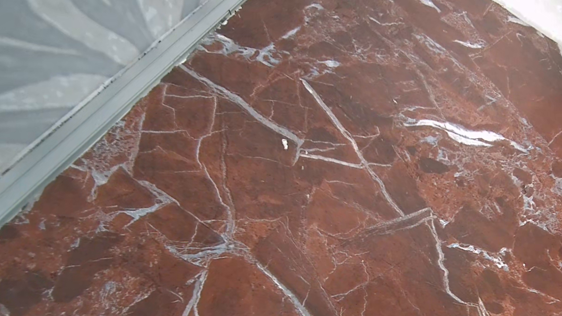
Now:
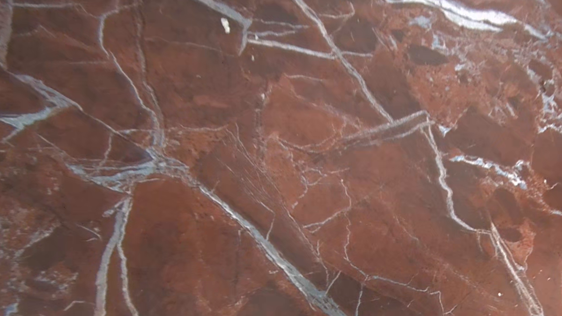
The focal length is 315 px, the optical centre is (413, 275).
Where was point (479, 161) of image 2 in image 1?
[470, 248]
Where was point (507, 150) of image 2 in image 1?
[494, 239]
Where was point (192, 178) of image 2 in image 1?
[252, 257]
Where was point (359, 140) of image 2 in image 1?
[377, 230]
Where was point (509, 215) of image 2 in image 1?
[493, 291]
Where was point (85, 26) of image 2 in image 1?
[188, 145]
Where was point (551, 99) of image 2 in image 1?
[531, 199]
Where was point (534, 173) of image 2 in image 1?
[515, 258]
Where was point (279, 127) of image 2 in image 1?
[318, 219]
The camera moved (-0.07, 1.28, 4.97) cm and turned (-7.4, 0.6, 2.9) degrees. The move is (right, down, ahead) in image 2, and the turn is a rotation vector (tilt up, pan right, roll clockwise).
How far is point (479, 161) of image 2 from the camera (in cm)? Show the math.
In image 1: (470, 248)
Lens distortion: small, but non-square pixels can throw off triangulation
Depth by eye ≈ 20.6 cm
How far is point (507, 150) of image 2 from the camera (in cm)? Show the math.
In image 1: (494, 239)
Lens distortion: small, but non-square pixels can throw off triangulation
Depth by eye ≈ 21.4 cm
